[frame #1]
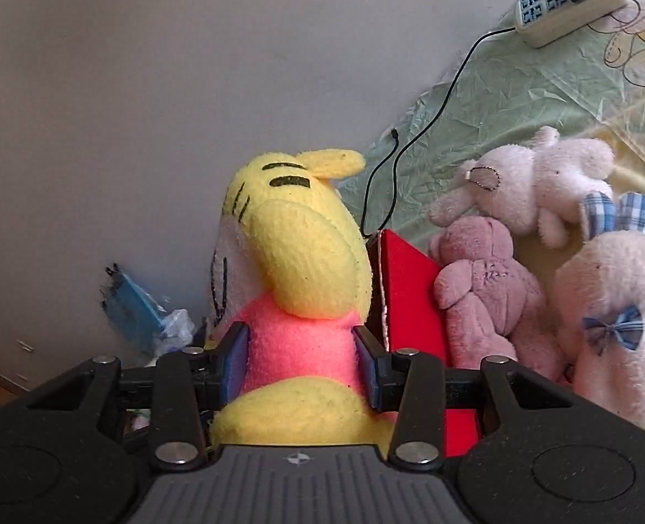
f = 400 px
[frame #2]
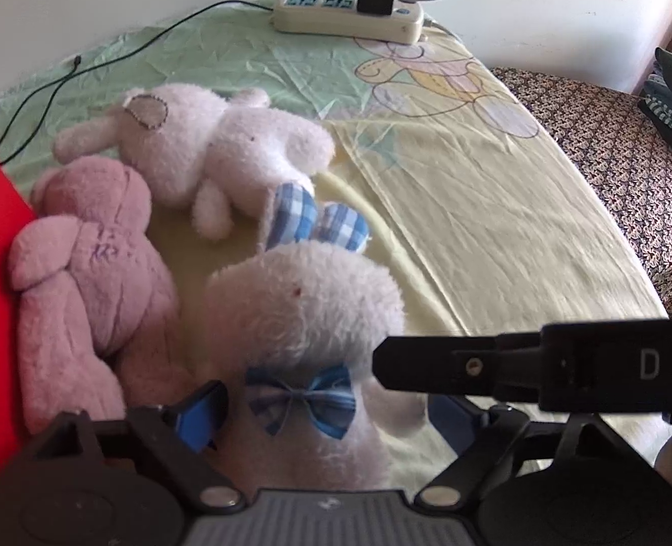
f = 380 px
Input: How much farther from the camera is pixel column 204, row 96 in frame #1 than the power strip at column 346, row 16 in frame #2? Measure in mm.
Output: 313 millimetres
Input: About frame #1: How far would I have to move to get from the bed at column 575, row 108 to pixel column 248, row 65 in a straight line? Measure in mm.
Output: 499 millimetres
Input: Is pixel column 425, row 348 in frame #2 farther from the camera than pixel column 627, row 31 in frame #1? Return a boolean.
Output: False
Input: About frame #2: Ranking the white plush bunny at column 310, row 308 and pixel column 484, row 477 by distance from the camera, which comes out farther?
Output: The white plush bunny at column 310, row 308
